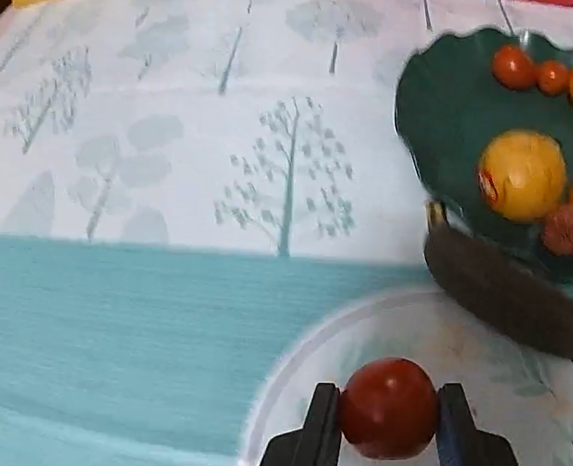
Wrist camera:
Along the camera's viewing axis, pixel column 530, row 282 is 8.0 in out.
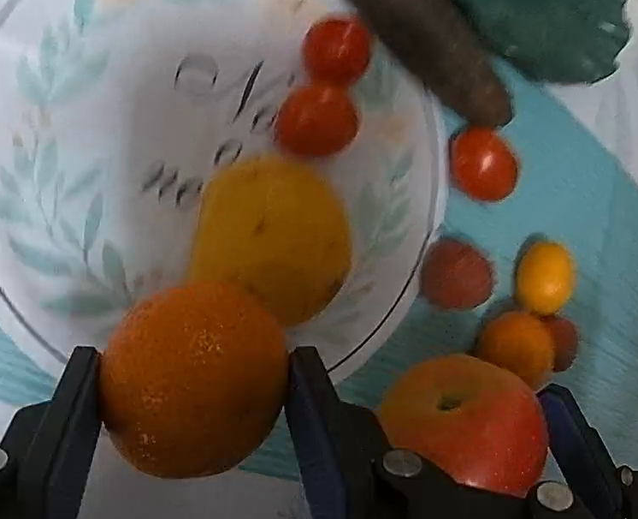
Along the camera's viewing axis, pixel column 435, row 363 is 7.4 in out.
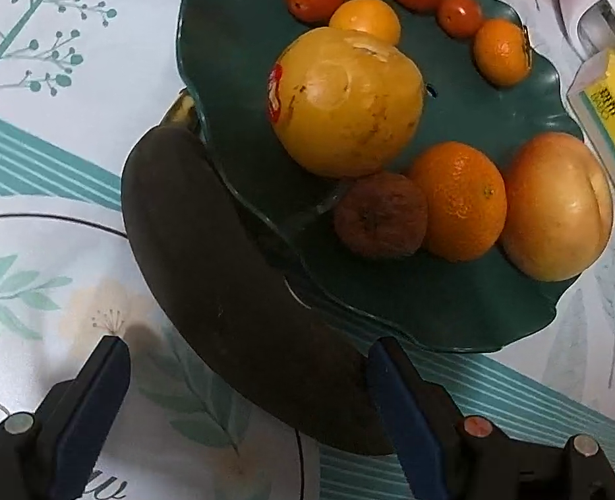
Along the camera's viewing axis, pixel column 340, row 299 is 5.0 in out.
